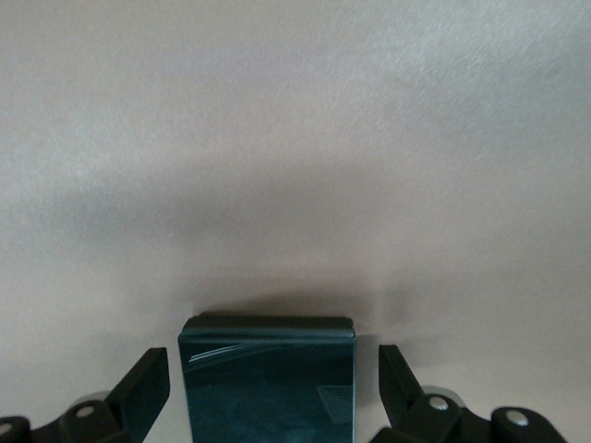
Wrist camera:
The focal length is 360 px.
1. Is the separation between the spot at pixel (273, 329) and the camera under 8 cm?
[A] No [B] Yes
A
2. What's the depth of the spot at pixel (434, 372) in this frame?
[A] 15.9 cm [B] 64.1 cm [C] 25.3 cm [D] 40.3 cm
A
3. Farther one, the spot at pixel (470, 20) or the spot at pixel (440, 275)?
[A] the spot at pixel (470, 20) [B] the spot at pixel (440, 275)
B
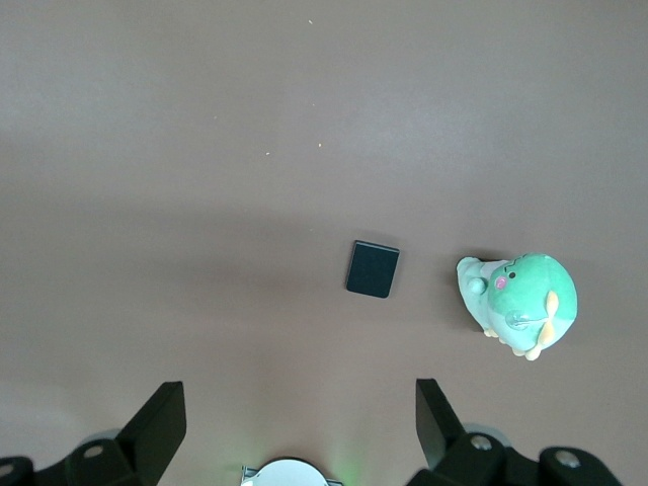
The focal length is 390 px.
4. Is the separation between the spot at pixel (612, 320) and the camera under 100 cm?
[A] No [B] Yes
B
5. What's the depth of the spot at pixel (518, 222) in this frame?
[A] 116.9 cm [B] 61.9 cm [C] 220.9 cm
B
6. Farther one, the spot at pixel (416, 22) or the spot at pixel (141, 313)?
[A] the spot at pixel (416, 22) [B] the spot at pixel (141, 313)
B
